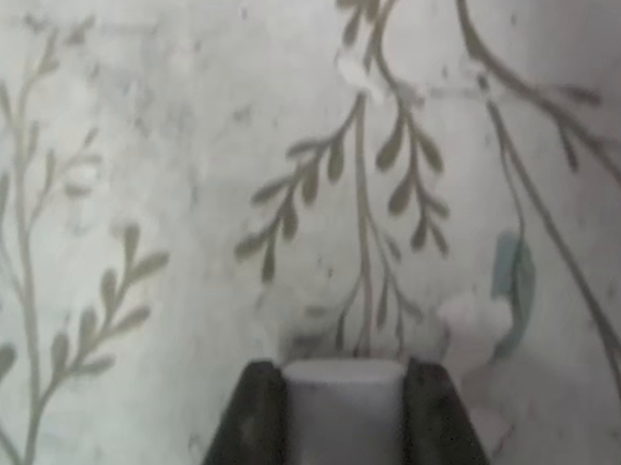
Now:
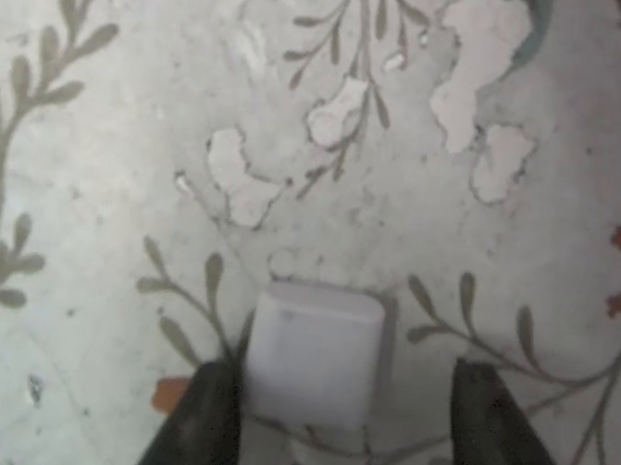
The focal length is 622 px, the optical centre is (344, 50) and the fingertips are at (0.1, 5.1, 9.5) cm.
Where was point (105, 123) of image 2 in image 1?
[131, 393]
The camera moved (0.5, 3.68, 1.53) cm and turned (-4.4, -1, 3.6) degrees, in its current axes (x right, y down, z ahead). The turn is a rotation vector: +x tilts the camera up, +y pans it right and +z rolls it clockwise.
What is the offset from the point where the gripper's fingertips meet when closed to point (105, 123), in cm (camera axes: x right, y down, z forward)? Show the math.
Same point in image 1: (131, 393)
Lens distortion: small, but non-square pixels can throw off triangulation
Depth by eye ≈ 9.2 cm
Right of the camera = (x - centre x) * depth / focal length = (105 - 344) * 9.2 / 622 = -3.5 cm
Down from the camera = (y - centre y) * depth / focal length = (123 - 50) * 9.2 / 622 = 1.1 cm
Offset = (right, down, depth) - fingertips = (-3.5, 1.1, 9.2) - (0.1, 5.1, 9.5) = (-3.6, -4.0, -0.3) cm
If I closed now, would that point be between the fingertips? no
